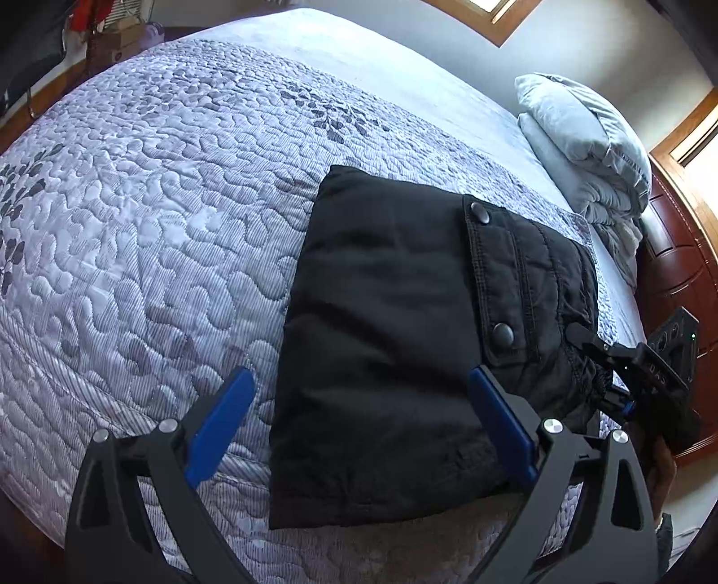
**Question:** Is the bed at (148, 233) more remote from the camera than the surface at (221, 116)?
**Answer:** No.

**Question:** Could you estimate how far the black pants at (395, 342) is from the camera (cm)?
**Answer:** 14.9 centimeters.

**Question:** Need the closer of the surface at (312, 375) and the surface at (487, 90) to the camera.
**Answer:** The surface at (312, 375).

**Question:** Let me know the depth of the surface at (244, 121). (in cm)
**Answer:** 25.0 centimeters.

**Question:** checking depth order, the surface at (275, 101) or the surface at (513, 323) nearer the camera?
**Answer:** The surface at (513, 323).

